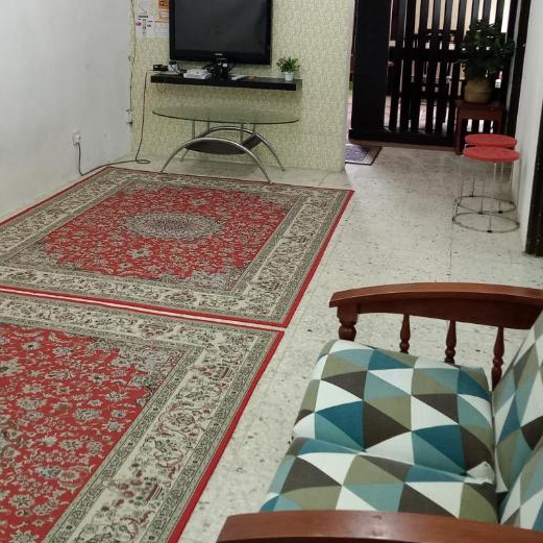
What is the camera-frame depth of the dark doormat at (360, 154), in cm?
635.5
